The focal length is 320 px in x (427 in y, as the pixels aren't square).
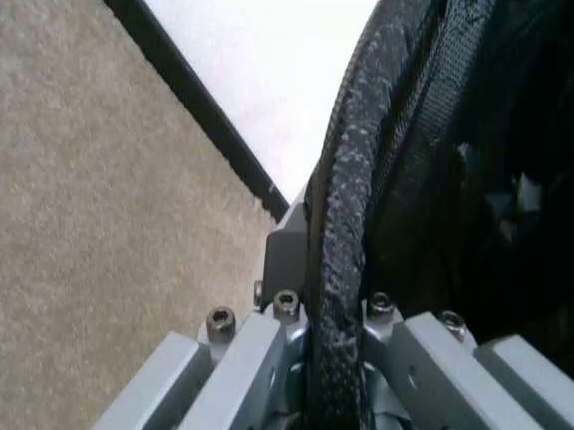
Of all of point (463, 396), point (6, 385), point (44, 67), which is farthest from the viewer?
point (44, 67)

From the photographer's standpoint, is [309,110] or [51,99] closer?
[51,99]

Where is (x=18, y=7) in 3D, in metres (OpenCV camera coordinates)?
(-0.307, -0.178, 0.367)

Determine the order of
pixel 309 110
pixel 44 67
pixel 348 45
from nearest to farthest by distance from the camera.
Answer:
pixel 44 67
pixel 348 45
pixel 309 110

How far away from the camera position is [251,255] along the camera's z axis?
65.4 cm

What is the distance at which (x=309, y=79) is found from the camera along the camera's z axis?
503 millimetres

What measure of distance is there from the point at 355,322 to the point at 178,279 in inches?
17.64

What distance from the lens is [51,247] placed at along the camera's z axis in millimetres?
355

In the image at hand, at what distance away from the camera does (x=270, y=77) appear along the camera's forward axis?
510 millimetres

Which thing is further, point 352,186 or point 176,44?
point 176,44

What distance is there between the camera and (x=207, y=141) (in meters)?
0.597

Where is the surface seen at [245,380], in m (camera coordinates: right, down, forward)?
(-0.009, 0.027, 0.070)

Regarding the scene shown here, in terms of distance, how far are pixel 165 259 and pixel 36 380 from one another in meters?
0.193

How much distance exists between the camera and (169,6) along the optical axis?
18.13 inches

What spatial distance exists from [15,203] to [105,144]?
0.122 meters

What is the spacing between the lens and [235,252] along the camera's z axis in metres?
0.617

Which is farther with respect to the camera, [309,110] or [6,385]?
[309,110]

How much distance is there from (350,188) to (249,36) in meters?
0.428

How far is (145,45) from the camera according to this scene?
496 mm

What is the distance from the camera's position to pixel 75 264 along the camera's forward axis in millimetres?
372

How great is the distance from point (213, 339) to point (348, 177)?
0.171 ft

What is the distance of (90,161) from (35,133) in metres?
0.061

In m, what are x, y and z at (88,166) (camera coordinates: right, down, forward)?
(-0.252, -0.046, 0.406)
